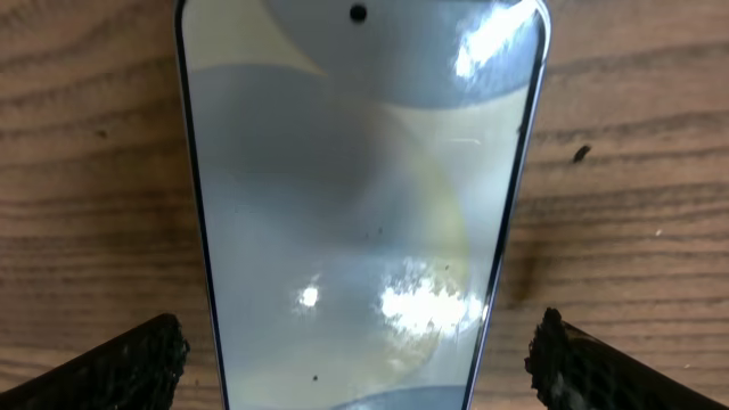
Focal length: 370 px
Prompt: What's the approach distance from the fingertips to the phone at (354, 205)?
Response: 6 mm

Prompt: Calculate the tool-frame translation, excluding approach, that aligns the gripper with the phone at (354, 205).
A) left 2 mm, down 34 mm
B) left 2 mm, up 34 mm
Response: B

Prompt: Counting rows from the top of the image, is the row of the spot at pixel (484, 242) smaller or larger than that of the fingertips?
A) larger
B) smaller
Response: B

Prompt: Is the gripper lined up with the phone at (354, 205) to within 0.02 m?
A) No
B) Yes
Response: A

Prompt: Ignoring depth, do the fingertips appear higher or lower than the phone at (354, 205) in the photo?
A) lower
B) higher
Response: A

